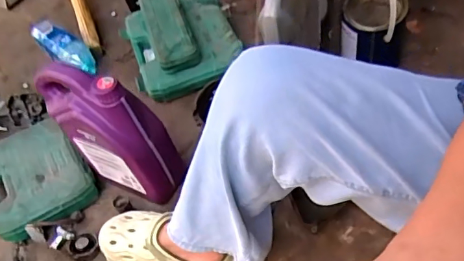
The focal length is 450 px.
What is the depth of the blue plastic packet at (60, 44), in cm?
112.3
